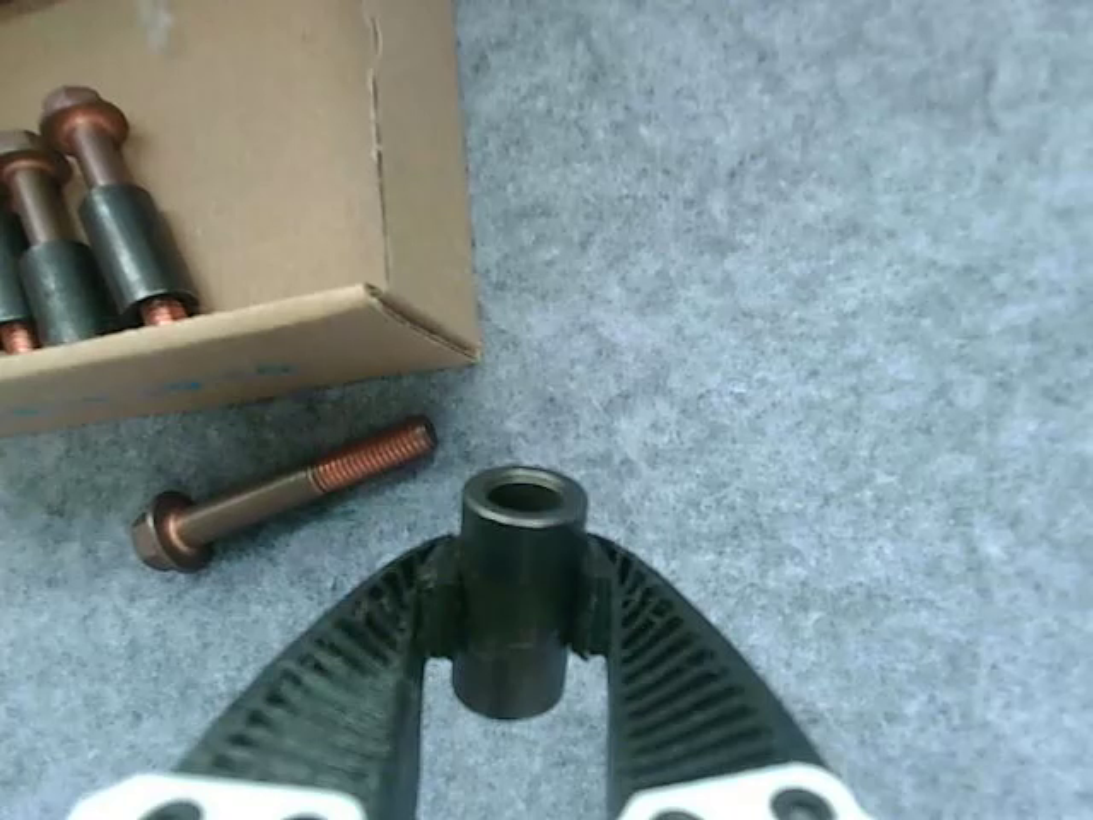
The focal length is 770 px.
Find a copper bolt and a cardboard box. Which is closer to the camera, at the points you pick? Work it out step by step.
Copper bolt: at (282, 494), depth: about 18.0 cm
Cardboard box: at (420, 257), depth: about 15.2 cm
Compare the depths: 15.2 < 18.0
Closer: cardboard box
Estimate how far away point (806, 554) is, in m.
0.158
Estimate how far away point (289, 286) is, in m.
0.196
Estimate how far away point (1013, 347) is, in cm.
15.4
